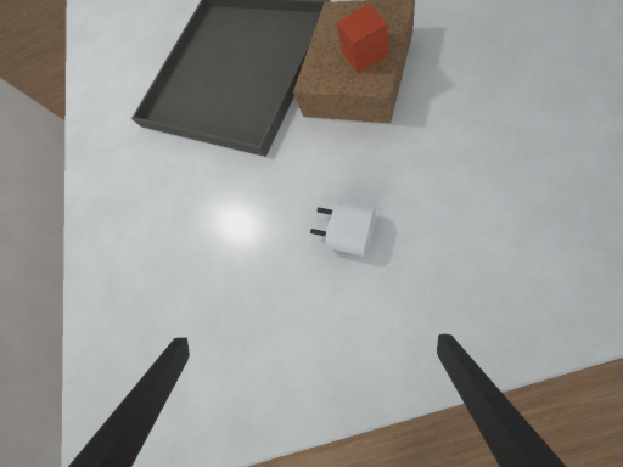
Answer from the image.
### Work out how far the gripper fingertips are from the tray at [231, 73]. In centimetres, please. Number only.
33.1

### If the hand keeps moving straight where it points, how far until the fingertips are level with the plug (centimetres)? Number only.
13.2

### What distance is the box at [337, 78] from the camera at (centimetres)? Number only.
27.0

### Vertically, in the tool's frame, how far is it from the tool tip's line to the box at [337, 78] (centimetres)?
12.0 up

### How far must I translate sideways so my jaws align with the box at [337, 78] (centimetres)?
2.2 right

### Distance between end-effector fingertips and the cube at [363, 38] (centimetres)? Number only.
22.9

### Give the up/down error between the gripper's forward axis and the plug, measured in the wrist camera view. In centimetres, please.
0.6 up

